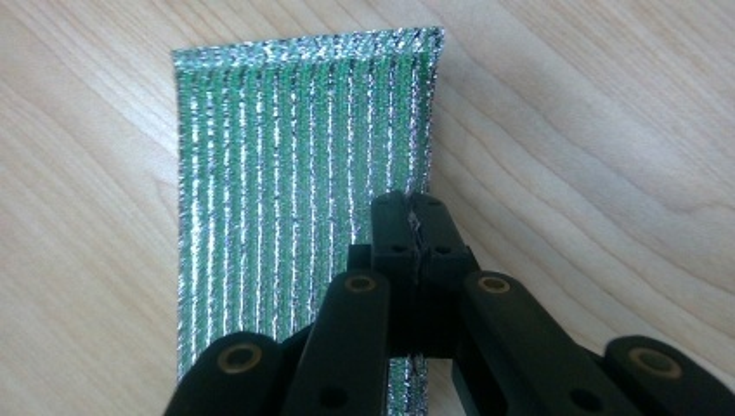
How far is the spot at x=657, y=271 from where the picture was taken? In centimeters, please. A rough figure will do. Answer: 13 cm
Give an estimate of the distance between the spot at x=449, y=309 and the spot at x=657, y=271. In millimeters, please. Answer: 94 mm
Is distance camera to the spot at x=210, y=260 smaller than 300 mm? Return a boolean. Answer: true
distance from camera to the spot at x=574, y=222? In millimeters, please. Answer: 129 mm
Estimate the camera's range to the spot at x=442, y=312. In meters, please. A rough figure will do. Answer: 0.08 m
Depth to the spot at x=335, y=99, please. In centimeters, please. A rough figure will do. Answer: 12 cm
